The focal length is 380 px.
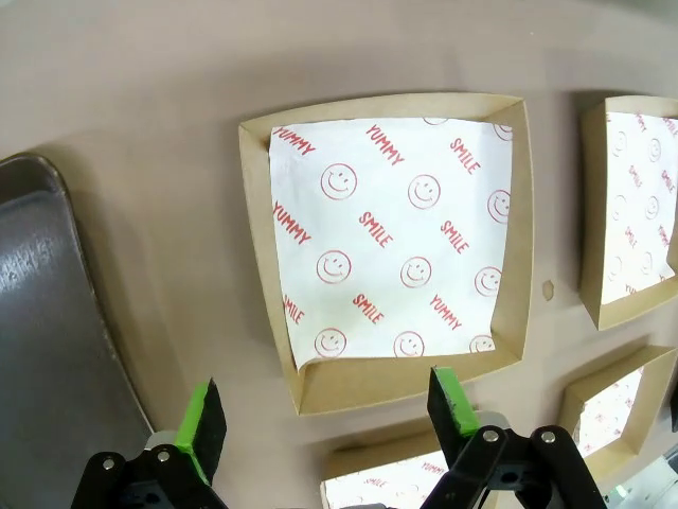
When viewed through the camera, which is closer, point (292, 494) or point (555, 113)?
point (555, 113)

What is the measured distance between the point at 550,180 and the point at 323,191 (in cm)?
13.7

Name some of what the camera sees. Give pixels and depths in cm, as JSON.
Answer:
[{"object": "large brown tray", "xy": [53, 351], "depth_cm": 18.5}]

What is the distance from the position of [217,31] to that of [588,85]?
0.219 m

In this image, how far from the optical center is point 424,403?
0.236 metres

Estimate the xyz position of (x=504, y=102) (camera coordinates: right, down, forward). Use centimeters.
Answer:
(7.9, -7.4, 15.9)

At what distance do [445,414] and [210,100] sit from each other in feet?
0.551

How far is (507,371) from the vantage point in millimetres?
239

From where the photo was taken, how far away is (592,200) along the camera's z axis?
19.9 cm

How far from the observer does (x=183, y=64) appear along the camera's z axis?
0.522ft

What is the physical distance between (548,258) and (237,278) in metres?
0.187

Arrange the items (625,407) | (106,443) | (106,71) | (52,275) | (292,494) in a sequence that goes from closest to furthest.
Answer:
1. (106,71)
2. (52,275)
3. (106,443)
4. (292,494)
5. (625,407)

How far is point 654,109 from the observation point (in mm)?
185

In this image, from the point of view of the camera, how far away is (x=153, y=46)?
0.153m

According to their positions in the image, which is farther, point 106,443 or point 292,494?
point 292,494

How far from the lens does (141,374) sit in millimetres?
202

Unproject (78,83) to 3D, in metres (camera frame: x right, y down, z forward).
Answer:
(-0.134, -0.091, 0.151)

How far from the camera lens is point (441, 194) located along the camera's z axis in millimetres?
194
